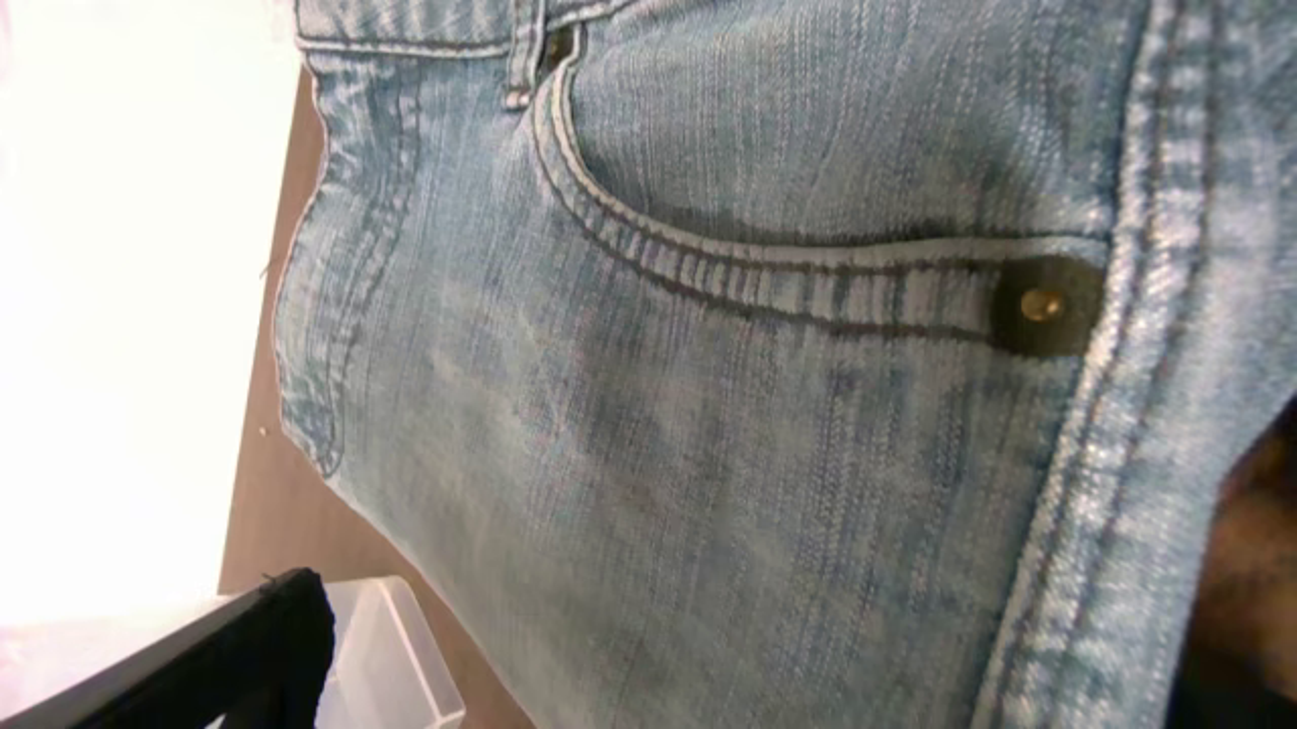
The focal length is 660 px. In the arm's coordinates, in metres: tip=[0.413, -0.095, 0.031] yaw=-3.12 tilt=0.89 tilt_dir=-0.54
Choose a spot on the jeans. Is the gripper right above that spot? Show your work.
Jeans: pixel (785, 316)
Where the gripper would land: (701, 582)
Offset right in the image ≈ 0.017 m
Offset up in the image ≈ 0.041 m
Image right, in the arm's axes = (cos(yaw), sin(yaw)) = (cos(-3.12), sin(-3.12)) = (-1.000, -0.022)
Image up, in the arm's axes = (-sin(yaw), cos(yaw)) = (0.022, -1.000)
Move = offset right · image right + offset up · image up = 0.017 · (-1.000, -0.022) + 0.041 · (0.022, -1.000) = (-0.016, -0.041) m
Target = tip + move = (0.413, -0.095) + (-0.016, -0.041) = (0.397, -0.136) m
Distance to move = √((-0.016)² + (-0.041)²) = 0.044 m
Lined up (within 0.02 m)? 0.044 ≥ 0.02, so no
